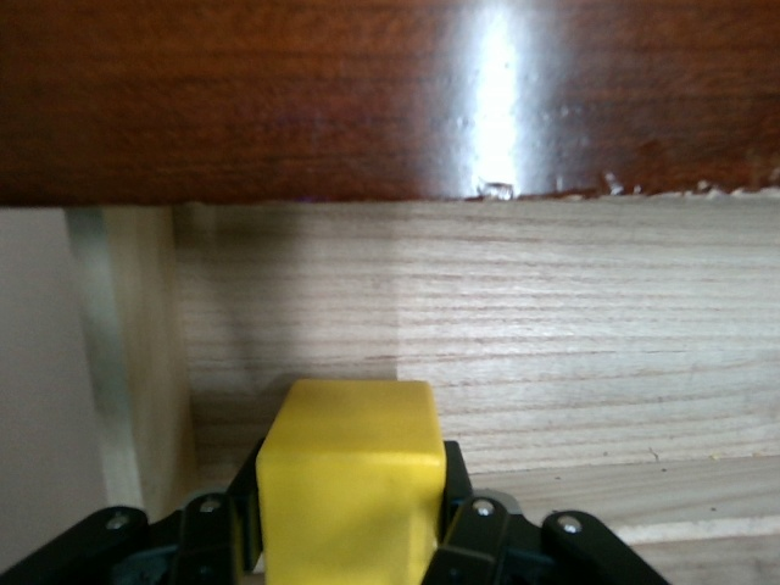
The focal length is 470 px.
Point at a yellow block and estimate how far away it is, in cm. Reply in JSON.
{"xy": [354, 463], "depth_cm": 12.9}
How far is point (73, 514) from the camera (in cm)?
19.4
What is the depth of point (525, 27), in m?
0.086
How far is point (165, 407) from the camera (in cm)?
15.6
